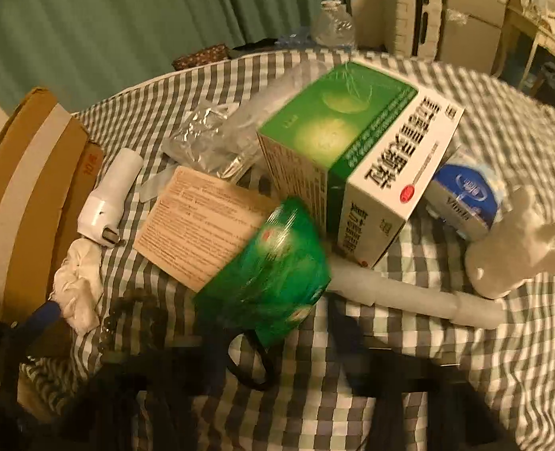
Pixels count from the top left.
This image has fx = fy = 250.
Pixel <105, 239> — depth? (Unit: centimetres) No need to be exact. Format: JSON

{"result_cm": 18}

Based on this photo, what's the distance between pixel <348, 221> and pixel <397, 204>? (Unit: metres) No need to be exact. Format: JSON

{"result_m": 0.03}

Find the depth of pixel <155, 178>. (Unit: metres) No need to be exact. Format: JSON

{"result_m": 0.21}

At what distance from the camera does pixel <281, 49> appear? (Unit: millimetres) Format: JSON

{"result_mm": 1122}

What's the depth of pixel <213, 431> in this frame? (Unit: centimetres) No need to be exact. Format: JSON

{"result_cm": 12}

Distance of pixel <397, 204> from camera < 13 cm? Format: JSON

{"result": true}

